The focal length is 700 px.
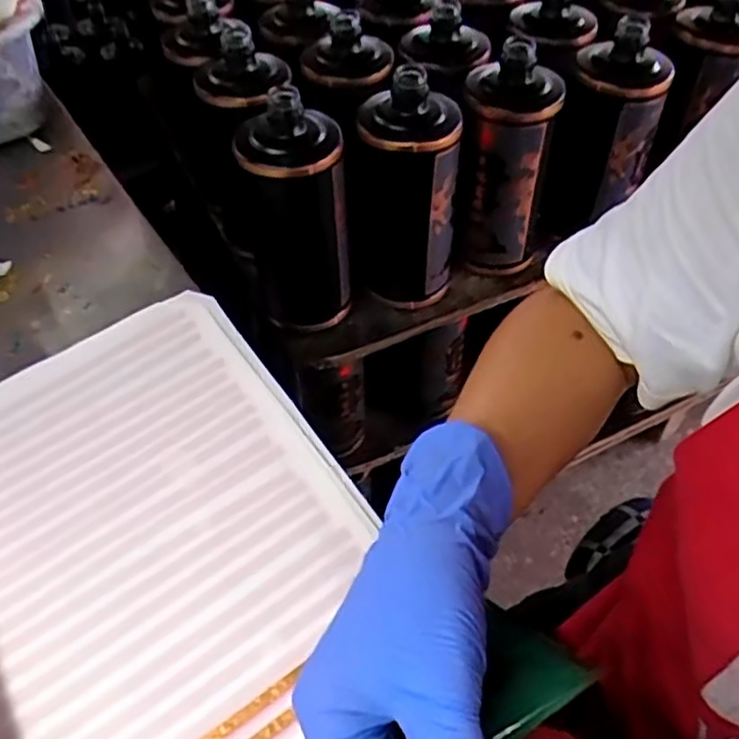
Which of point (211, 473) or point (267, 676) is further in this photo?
point (211, 473)

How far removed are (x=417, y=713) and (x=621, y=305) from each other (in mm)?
209

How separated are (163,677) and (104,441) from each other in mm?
149

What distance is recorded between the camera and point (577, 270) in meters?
0.363

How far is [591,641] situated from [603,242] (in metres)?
0.238

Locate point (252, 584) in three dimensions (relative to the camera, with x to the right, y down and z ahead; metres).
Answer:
(-0.060, 0.109, 0.356)

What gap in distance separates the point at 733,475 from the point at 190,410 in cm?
29.5

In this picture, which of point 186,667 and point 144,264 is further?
point 144,264

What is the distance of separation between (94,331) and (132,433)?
0.097 m

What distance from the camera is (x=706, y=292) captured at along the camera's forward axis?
29.7 cm

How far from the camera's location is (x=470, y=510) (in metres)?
0.264

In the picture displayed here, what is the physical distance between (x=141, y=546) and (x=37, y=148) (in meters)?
0.458

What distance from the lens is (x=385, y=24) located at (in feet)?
2.091

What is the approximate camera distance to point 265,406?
42.2 centimetres

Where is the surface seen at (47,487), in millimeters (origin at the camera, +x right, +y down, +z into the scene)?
(-186, 68, 404)

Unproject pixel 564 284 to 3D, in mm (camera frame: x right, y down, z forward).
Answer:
(103, -45, 370)

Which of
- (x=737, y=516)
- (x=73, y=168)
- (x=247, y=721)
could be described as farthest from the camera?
(x=73, y=168)

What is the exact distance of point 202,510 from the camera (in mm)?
384

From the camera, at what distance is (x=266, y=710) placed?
0.317 meters

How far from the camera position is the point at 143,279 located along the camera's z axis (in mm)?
518

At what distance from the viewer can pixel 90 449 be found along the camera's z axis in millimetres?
415

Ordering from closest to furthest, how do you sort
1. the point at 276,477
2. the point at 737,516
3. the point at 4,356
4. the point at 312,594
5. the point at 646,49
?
the point at 737,516 < the point at 312,594 < the point at 276,477 < the point at 4,356 < the point at 646,49

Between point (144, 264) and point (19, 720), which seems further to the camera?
point (144, 264)
